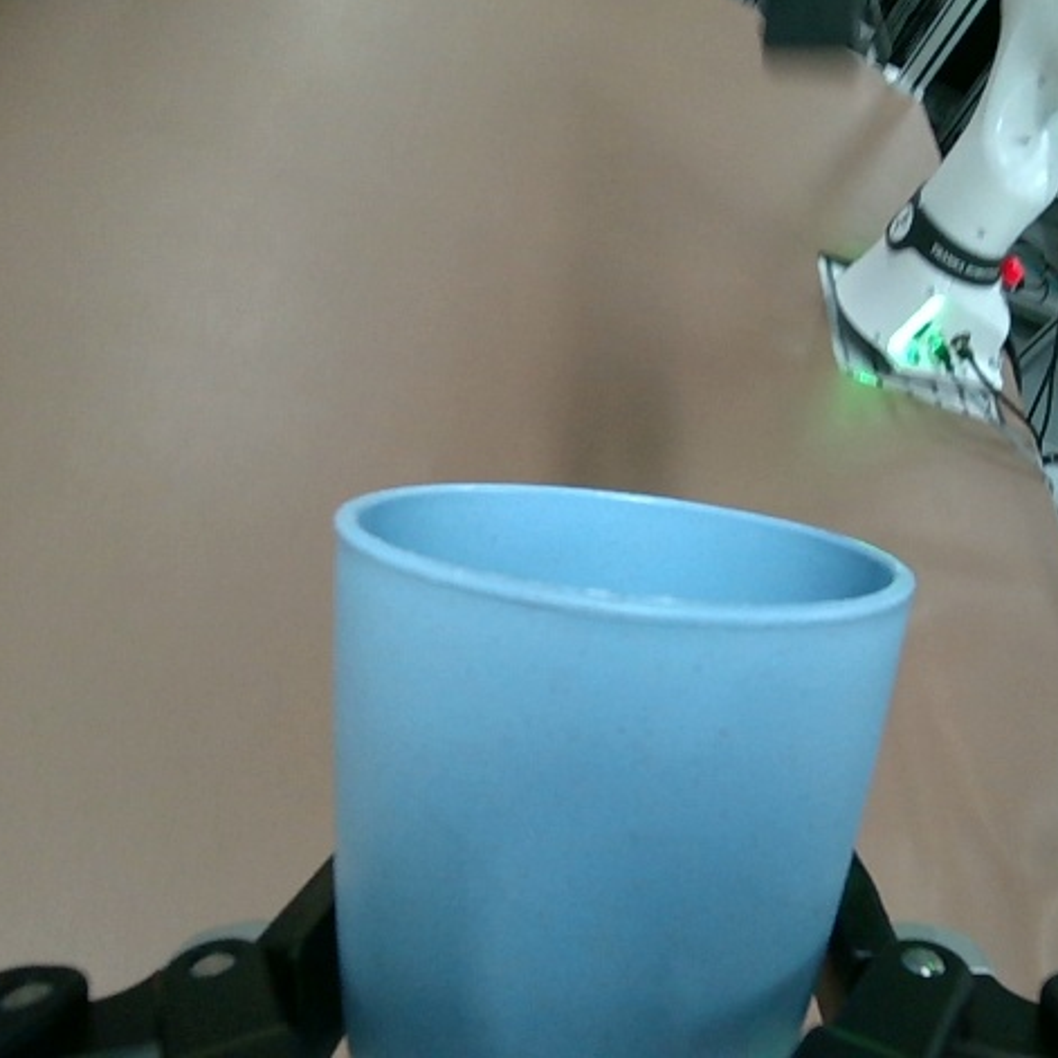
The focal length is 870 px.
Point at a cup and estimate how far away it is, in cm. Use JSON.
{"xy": [614, 697], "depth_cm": 8.8}
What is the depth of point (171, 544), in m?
0.538
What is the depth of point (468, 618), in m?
0.088
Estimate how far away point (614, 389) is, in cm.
77.5
